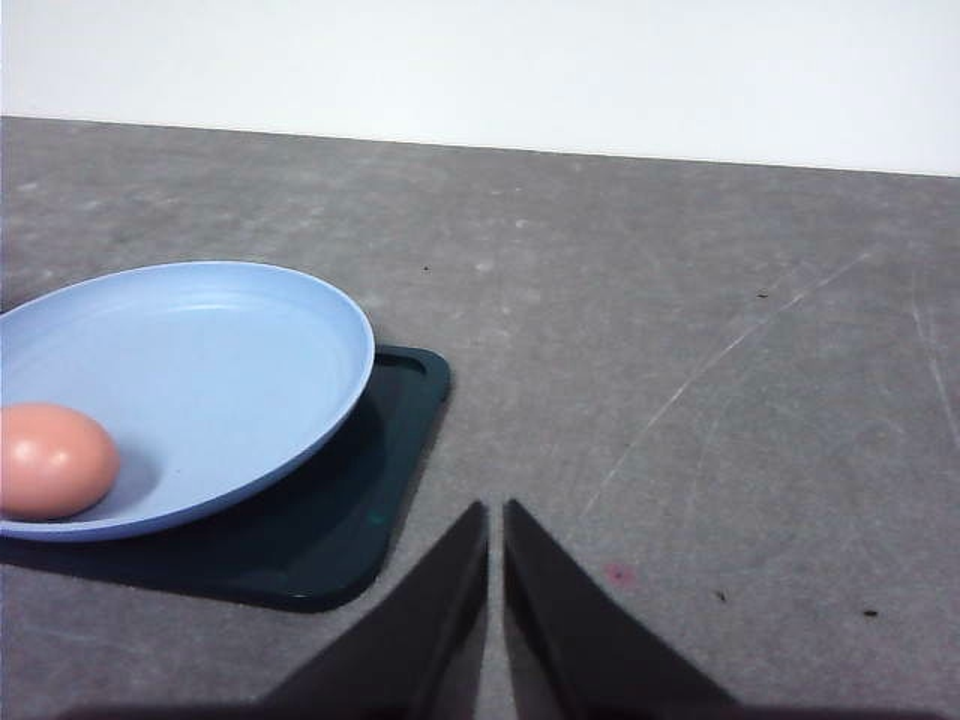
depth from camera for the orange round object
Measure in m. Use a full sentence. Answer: In this image, the depth of the orange round object is roughly 0.253 m.
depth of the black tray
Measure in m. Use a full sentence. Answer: The camera sees the black tray at a depth of 0.266 m.
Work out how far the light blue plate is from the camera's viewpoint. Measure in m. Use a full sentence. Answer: The photo places the light blue plate at a depth of 0.341 m.
